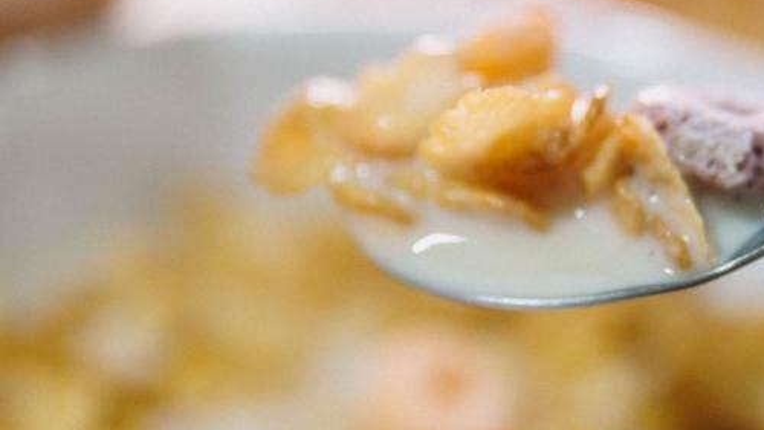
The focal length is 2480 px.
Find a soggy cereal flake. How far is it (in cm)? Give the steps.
Pixel: (512, 140)
Edges: (420, 147), (598, 127)
Size in the image = sqrt((598 - 420)^2 + (147 - 127)^2) = 179 px
Physical size: about 1.4 cm
Depth = focal length * physical size / size in the image = 2480 * 1.4 / 179 = 19.4 cm
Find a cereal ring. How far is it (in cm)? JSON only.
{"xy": [731, 140], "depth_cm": 20.0}
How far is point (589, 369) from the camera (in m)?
0.264
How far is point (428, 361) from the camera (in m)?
0.263
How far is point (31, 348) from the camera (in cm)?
26.3
